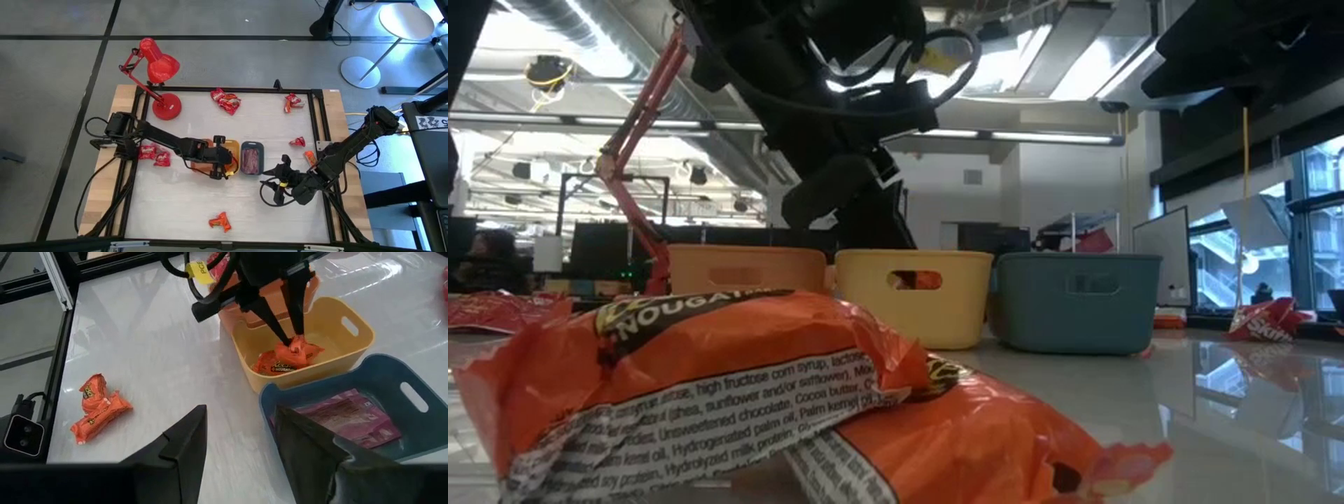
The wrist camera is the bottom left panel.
axial distance tip to the grey tray located at (392,378): 12.9 cm.
the grey tray located at (392,378) offset left or right: 16.9 cm right.
